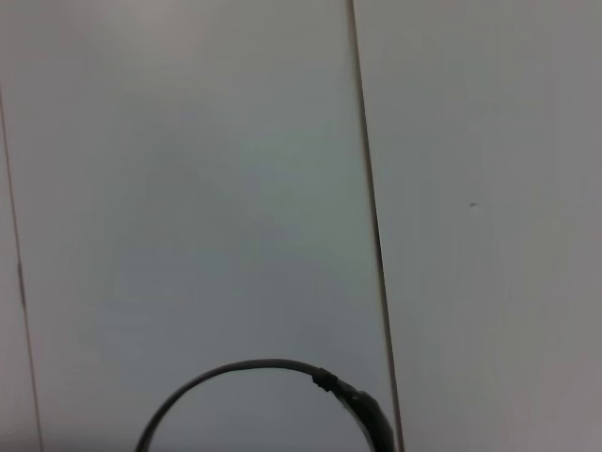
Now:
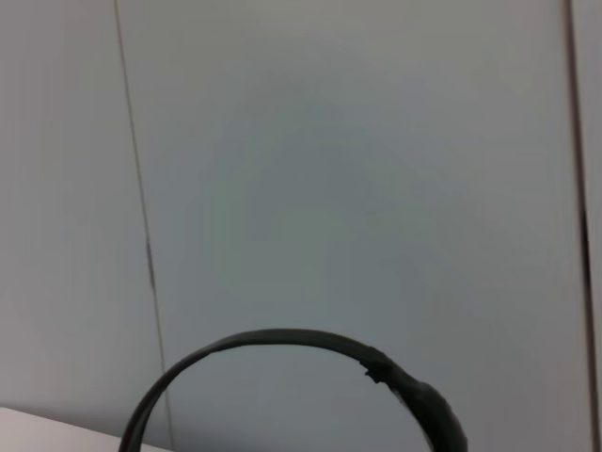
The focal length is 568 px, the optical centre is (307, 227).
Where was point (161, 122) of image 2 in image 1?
[36, 155]
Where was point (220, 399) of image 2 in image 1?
[92, 407]
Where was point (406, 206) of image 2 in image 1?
[253, 218]
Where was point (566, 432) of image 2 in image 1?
[375, 383]
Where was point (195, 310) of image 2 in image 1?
[67, 325]
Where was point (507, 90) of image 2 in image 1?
[320, 127]
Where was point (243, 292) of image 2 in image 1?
[114, 303]
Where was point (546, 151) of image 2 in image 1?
[348, 171]
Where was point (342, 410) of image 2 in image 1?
[205, 397]
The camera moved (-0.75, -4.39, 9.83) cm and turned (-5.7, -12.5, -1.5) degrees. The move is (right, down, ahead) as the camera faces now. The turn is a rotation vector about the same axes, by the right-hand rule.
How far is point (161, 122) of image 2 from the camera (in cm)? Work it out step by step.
Same point in image 1: (36, 155)
Lens distortion: small
Without the rotation = (36, 155) rotated by (5.7, 12.5, 1.5) degrees = (175, 99)
Disparity in y = 99 - 122 = -23 px
Pixels from centre = 99 - 227 = -128 px
Depth = (focal length · move down - pixels from centre · move ahead) / disparity = (568 · (-4.39) - (-128) · 9.83) / (-23) = (-2493.52 - (-1258.24)) / (-23) = -1235.28 / (-23) = 53.7 cm
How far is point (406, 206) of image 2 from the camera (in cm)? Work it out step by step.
Same point in image 1: (253, 218)
Lens distortion: small
Without the rotation = (253, 218) rotated by (5.7, 12.5, 1.5) degrees = (379, 161)
Disparity in y = 161 - 206 = -45 px
Pixels from centre = 161 - 227 = -66 px
Depth = (focal length · move down - pixels from centre · move ahead) / disparity = (568 · (-4.39) - (-66) · 9.83) / (-45) = (-2493.52 - (-648.78)) / (-45) = -1844.74 / (-45) = 41.0 cm
